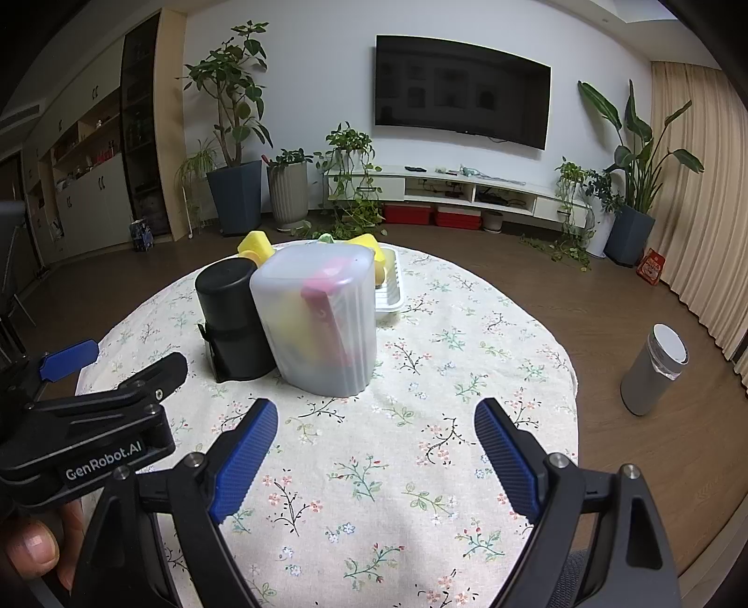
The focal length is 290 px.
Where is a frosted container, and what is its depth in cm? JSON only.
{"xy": [323, 318], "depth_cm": 22.7}
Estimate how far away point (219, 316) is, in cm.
24.7
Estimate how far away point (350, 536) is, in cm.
17.2
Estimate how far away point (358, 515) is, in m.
0.187
